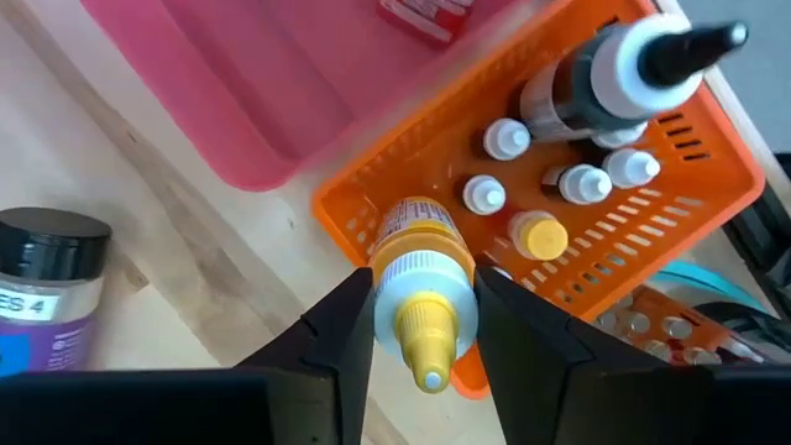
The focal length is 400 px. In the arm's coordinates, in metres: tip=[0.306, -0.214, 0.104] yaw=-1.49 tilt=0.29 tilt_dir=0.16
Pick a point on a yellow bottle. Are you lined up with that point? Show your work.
Yellow bottle: pixel (422, 265)
Spot straight below the gripper: (432, 289)
Gap right in the picture: about -0.003 m
Gap up in the picture: about 0.008 m
Picture right, in the arm's axes = (cos(yaw), sin(yaw)) = (cos(-1.49), sin(-1.49)) = (0.081, -0.997)
Picture up, in the arm's axes = (-sin(yaw), cos(yaw)) = (0.997, 0.081)
Move = gap right * picture right + gap up * picture up = -0.003 * (0.081, -0.997) + 0.008 * (0.997, 0.081) = (0.008, 0.004) m
New position = tip + move = (0.306, -0.214) + (0.008, 0.004) = (0.314, -0.210) m
Length of the move = sqrt(0.008^2 + 0.004^2) = 0.009 m
Lined up (within 0.02 m)? 0.009 < 0.02, so yes
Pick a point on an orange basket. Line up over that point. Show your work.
Orange basket: pixel (633, 230)
Spot straight below the gripper: (432, 289)
Gap right in the picture: about 0.100 m
Gap up in the picture: about 0.010 m
Picture right, in the arm's axes = (cos(yaw), sin(yaw)) = (cos(-1.49), sin(-1.49)) = (0.081, -0.997)
Picture up, in the arm's axes = (-sin(yaw), cos(yaw)) = (0.997, 0.081)
Move = gap right * picture right + gap up * picture up = 0.100 * (0.081, -0.997) + 0.010 * (0.997, 0.081) = (0.018, -0.099) m
New position = tip + move = (0.306, -0.214) + (0.018, -0.099) = (0.324, -0.313) m
Length of the move = sqrt(0.018^2 + (-0.099)^2) = 0.101 m
Lined up before moving (within 0.02 m)? 0.101 >= 0.02, so no
